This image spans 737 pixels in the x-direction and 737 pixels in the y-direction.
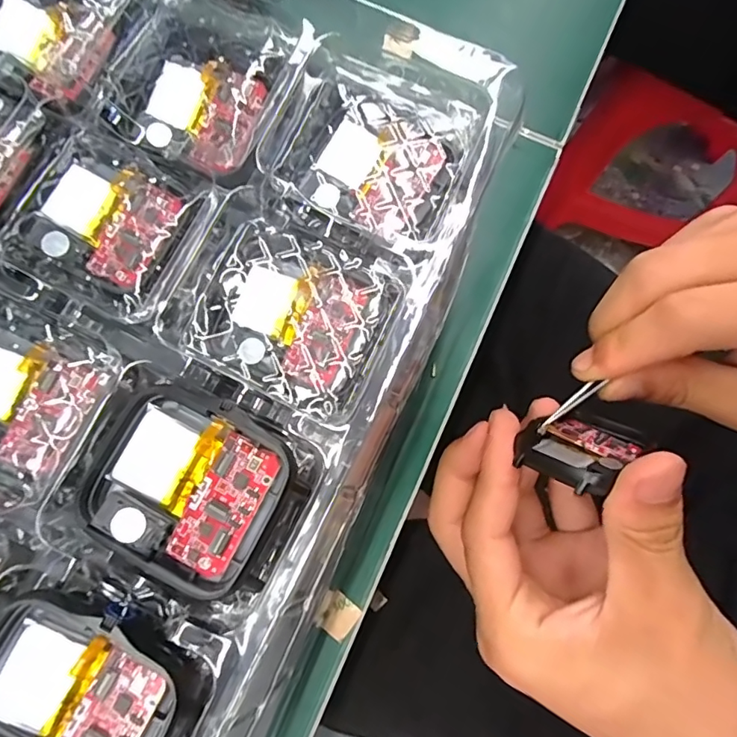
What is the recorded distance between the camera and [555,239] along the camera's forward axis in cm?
54.9

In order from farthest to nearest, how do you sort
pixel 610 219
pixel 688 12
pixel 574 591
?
pixel 610 219, pixel 688 12, pixel 574 591

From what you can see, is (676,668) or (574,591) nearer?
(676,668)

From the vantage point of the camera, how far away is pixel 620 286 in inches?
7.40

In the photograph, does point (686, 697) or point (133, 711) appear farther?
point (686, 697)

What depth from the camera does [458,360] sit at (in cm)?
23.0

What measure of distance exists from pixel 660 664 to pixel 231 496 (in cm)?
14.2

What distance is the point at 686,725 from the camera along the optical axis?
6.07 inches

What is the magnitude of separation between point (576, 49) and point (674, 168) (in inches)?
41.06

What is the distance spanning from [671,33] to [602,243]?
1.722 feet

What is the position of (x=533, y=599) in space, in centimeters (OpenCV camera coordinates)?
(5.8, 8.1, 17.9)

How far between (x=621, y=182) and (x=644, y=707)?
114.8 centimetres

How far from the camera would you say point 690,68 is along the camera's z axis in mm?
566

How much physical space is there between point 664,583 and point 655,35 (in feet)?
2.034

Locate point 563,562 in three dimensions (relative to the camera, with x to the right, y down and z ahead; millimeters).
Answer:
(79, 79, 206)

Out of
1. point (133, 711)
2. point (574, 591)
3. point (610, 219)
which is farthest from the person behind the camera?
point (610, 219)

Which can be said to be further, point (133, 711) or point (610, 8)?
point (610, 8)

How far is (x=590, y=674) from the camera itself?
165 millimetres

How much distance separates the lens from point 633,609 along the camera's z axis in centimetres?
16.1

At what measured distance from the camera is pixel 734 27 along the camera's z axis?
52.0 cm

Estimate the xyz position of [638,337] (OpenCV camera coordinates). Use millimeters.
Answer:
(95, -11, 178)

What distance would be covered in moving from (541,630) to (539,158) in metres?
0.209

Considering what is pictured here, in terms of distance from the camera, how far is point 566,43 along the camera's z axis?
0.886 ft
